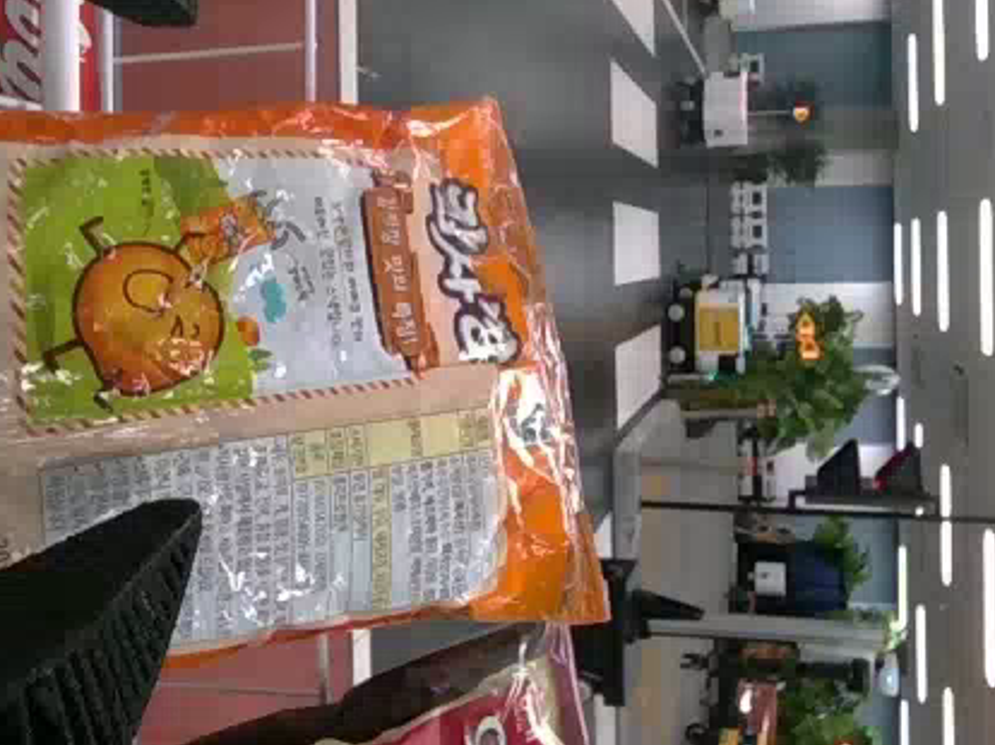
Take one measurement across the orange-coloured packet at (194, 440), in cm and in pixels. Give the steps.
True size ≈ 13.4 cm
Edge pixels: (184, 114), (201, 650)
Size in pixels = √((201 - 184)² + (650 - 114)²) = 536 px
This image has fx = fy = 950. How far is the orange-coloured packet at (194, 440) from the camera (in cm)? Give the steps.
Distance = focal length × true size / size in pixels = 950 × 13.4 / 536 = 23.8 cm
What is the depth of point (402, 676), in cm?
28.8
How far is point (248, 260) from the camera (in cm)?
24.0
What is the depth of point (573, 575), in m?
0.282
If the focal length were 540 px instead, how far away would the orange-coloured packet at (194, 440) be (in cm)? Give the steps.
Distance = focal length × true size / size in pixels = 540 × 13.4 / 536 = 13.5 cm
